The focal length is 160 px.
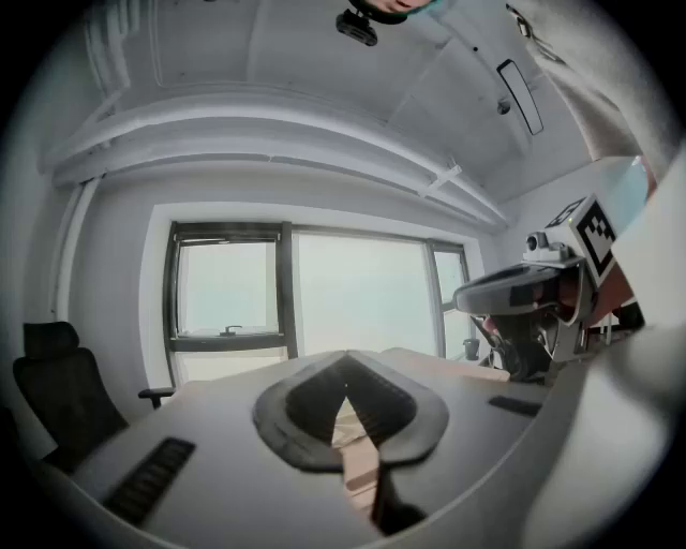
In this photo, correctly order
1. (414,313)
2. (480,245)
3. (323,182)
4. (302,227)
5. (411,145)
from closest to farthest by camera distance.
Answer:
1. (411,145)
2. (323,182)
3. (302,227)
4. (414,313)
5. (480,245)

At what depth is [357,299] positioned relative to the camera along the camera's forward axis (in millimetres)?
1428

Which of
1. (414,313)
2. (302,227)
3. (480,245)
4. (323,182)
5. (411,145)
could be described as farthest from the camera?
(480,245)

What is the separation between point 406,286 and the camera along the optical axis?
168.1 centimetres

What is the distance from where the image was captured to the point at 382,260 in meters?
1.617

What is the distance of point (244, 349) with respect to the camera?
96.1cm

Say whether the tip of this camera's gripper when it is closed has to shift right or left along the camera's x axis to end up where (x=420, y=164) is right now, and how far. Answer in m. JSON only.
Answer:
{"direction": "right", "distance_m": 0.506}

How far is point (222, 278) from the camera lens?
103.5 cm

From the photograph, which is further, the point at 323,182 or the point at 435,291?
the point at 435,291

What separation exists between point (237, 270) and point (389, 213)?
1303 millimetres

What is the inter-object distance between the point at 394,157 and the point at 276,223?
1.009 m

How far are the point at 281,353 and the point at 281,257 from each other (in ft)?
2.339

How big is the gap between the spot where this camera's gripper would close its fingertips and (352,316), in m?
1.308

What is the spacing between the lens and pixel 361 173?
1023 mm

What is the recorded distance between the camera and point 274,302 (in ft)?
3.811

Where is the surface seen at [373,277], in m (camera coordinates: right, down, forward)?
(0.286, 0.035, 1.537)

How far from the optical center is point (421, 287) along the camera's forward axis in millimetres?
1770

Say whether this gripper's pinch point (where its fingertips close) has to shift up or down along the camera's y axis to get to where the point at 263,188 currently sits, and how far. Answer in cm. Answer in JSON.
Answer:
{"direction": "up", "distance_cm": 59.8}

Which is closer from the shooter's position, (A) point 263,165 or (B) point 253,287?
(A) point 263,165

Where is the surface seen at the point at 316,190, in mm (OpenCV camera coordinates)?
(-190, -585, 1049)

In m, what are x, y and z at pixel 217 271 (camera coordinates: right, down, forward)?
(-0.947, -0.013, 1.024)

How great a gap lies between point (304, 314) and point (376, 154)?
1266 millimetres

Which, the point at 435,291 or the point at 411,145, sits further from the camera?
the point at 435,291

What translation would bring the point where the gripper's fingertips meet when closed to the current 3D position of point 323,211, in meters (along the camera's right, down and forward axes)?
(-0.155, -0.493, 0.988)

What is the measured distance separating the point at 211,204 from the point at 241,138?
43.2 cm

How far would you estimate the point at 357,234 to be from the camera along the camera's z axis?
4.903ft

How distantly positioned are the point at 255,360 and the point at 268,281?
1.970ft
